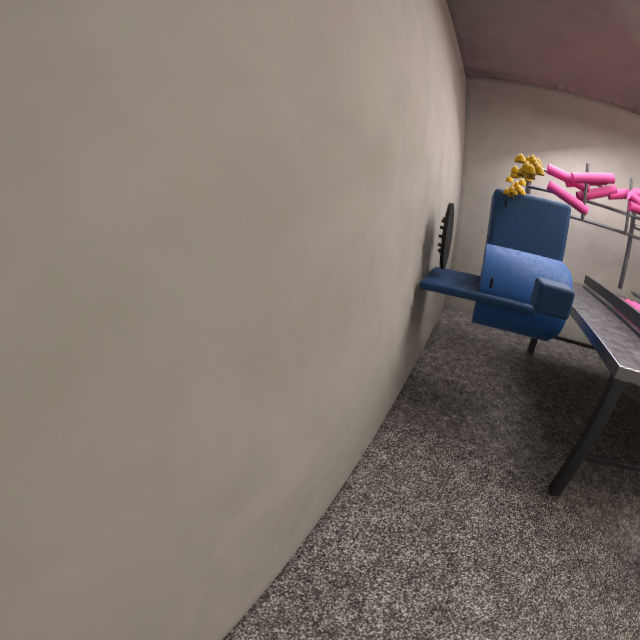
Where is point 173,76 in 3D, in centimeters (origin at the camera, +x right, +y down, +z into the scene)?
(-15.8, -26.3, 24.2)

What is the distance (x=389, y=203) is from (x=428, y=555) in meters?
1.334

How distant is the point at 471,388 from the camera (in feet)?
6.937

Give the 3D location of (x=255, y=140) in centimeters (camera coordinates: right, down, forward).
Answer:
(-9.0, -25.1, 38.5)

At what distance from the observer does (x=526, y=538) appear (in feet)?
3.103

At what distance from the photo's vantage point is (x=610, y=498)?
1.003 m

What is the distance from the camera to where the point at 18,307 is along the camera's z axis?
0.587ft

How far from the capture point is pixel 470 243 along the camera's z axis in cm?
342.3

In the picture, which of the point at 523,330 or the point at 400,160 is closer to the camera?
the point at 400,160

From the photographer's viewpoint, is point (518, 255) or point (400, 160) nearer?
point (400, 160)

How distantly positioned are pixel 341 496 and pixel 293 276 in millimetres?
1128

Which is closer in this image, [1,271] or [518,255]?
[1,271]

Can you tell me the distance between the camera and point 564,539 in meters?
0.880

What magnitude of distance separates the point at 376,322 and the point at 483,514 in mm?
1040

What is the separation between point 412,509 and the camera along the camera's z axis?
1186 millimetres

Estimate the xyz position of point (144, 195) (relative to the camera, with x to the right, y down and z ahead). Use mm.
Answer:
(-180, -127, 270)

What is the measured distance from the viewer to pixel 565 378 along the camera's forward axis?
7.281 ft

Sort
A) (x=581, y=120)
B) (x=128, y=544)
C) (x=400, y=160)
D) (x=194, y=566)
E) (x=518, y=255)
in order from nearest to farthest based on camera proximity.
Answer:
(x=128, y=544), (x=194, y=566), (x=400, y=160), (x=518, y=255), (x=581, y=120)

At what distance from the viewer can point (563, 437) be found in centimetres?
153.4

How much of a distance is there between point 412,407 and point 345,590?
4.116 ft

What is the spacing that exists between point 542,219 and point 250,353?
2275 mm

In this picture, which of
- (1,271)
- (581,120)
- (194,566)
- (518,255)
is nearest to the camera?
(1,271)

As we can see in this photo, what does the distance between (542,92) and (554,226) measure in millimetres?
2250
